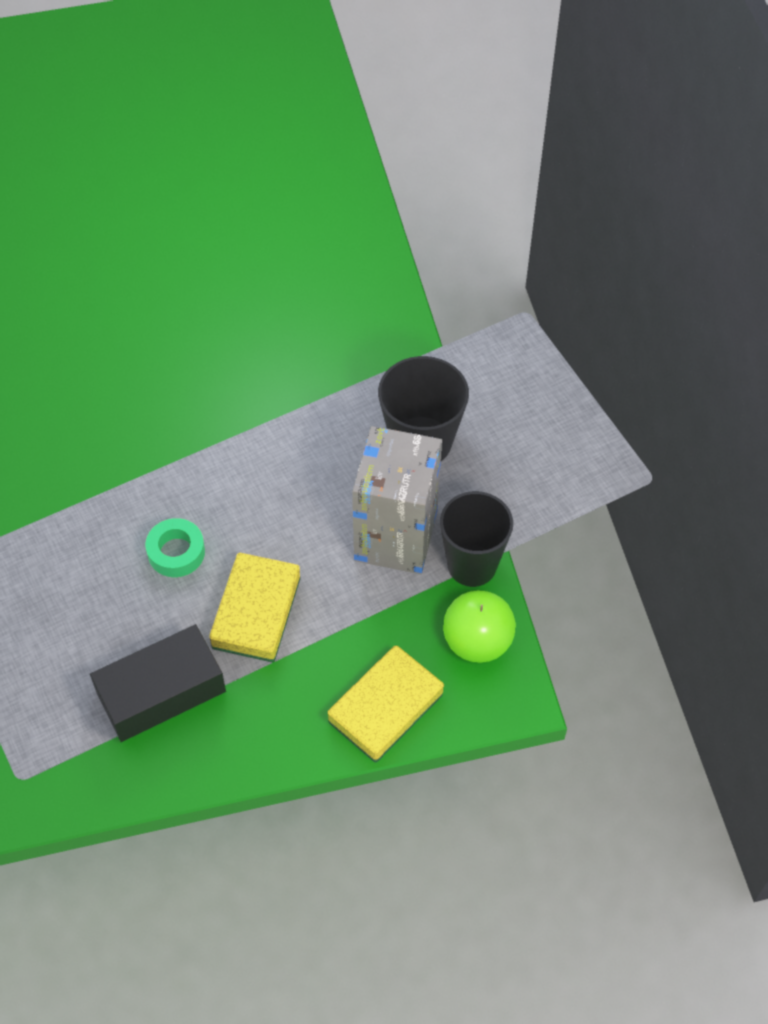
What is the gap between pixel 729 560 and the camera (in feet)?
6.255

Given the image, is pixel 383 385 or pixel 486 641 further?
pixel 383 385

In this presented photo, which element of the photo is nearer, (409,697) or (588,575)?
(409,697)

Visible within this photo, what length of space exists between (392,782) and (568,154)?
94.3 cm

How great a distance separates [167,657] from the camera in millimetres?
1407

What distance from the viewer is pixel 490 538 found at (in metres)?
1.497

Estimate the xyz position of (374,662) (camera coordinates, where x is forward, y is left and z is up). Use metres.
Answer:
(1.453, 0.009, -0.143)

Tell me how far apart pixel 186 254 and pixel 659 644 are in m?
0.972

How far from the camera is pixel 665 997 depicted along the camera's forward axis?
2.013 metres

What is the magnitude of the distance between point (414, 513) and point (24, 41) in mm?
900

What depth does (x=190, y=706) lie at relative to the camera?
1.421m

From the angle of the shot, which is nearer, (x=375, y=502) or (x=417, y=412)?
(x=375, y=502)

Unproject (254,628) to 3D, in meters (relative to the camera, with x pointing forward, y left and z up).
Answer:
(1.443, 0.122, -0.110)

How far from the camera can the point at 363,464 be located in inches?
55.75

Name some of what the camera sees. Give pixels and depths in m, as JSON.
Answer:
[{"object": "box", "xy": [396, 499], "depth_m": 1.397}, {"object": "sponge", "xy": [255, 607], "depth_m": 1.455}]

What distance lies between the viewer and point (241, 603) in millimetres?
1457

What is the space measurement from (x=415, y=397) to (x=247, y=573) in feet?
0.857

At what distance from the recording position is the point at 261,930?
2059mm
